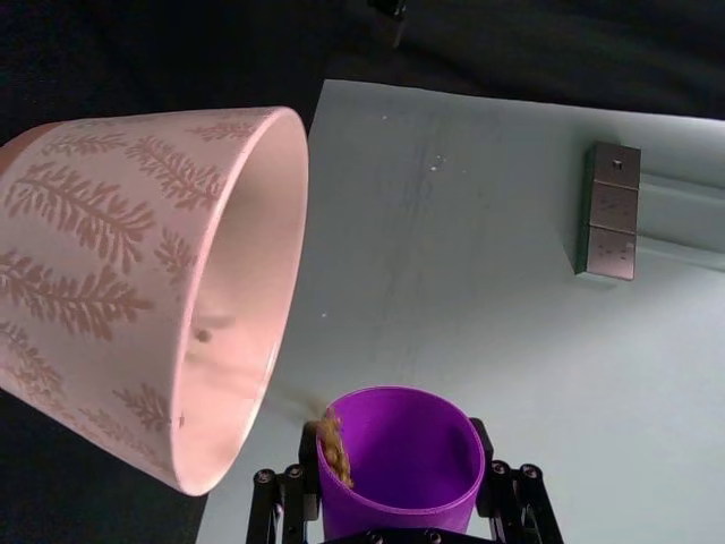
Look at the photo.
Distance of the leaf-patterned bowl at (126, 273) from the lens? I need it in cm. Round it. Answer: About 10 centimeters.
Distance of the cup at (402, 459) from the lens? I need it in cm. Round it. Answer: About 16 centimeters.
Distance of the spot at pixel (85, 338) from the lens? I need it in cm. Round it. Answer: About 10 centimeters.
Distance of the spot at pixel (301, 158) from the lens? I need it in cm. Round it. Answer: About 19 centimeters.
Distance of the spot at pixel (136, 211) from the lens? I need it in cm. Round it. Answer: About 11 centimeters.
